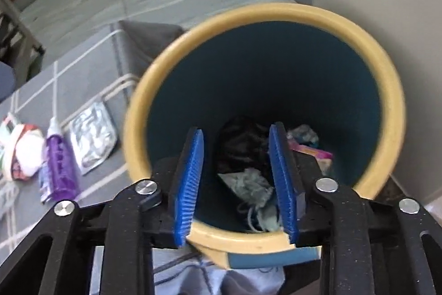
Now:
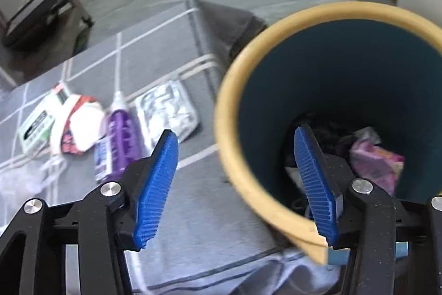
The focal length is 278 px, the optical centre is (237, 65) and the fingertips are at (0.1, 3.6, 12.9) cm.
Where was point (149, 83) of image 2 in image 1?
[79, 107]
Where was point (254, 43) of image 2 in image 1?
[162, 57]
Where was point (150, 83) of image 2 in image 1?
[80, 107]
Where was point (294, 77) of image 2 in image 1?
[211, 85]
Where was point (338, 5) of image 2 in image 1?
[245, 9]
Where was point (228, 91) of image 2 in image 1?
[136, 107]
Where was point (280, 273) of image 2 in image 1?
[205, 277]
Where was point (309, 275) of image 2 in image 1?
[246, 278]
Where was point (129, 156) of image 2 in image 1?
[62, 176]
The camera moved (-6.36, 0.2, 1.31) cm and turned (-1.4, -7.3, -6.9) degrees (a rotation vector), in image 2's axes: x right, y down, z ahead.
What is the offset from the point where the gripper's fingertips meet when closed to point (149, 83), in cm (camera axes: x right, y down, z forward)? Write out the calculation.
In image 1: (79, 107)
Lens distortion: too large to triangulate
Depth by eye ≈ 35.5 cm
Right of the camera ≈ -11.7 cm
Down from the camera ≈ 2.4 cm
Offset = (right, down, depth) − fingertips = (-11.7, 2.4, 35.5) − (0.1, 3.6, 12.9) = (-11.8, -1.2, 22.6) cm
Between the fingers? no
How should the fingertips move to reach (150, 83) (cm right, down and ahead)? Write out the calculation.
In image 1: (80, 107)
Lens distortion: too large to triangulate
Depth by eye ≈ 35.4 cm
Right of the camera ≈ -11.5 cm
Down from the camera ≈ 2.3 cm
Offset = (right, down, depth) − fingertips = (-11.5, 2.3, 35.4) − (0.1, 3.6, 12.9) = (-11.6, -1.3, 22.5) cm
Between the fingers? no
